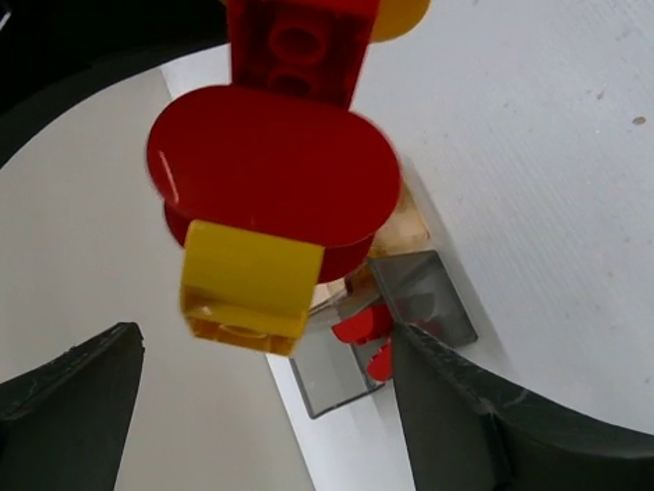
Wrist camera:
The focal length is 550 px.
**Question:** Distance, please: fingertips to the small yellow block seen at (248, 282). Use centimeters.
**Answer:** 2.5 cm

